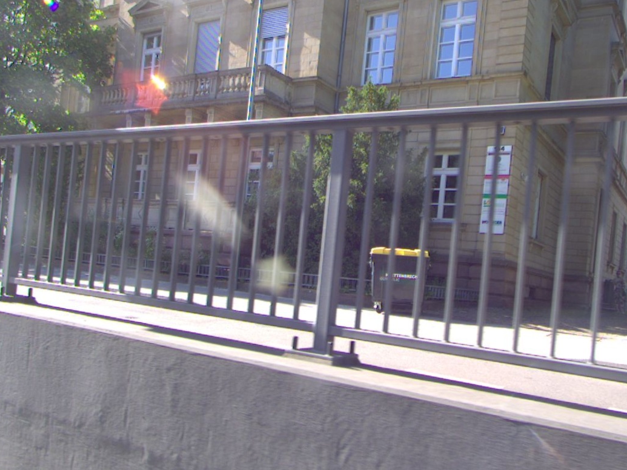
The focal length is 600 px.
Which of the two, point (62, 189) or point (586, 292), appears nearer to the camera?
point (62, 189)

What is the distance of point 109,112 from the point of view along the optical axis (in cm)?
2142

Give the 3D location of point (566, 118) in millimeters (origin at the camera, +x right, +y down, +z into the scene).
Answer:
(864, -381, 2024)

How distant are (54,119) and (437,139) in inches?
833

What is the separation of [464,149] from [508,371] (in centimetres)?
500

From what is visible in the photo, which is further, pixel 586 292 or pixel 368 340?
pixel 586 292

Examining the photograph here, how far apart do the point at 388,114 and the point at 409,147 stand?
0.15 m

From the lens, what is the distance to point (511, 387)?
5682 mm

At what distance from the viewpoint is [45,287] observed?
11.8 feet

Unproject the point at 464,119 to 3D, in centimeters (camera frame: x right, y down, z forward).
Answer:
(57, -41, 224)

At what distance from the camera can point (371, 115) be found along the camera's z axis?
2.45 meters

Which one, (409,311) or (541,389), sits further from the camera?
(409,311)

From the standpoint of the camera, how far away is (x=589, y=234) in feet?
65.5

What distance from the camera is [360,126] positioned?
98.0 inches

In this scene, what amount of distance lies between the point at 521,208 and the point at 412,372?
469 inches

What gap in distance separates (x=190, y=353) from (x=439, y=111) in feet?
15.1

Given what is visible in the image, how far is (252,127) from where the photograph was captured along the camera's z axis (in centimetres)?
278

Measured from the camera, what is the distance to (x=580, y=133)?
2.06 m

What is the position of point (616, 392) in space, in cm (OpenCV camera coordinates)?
(308, 153, 582)

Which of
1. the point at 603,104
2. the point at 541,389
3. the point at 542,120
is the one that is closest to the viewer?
the point at 603,104

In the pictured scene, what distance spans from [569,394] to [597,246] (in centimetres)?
1859

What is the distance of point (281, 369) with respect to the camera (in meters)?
5.70

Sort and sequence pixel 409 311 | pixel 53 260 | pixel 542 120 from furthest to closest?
pixel 409 311 > pixel 53 260 > pixel 542 120
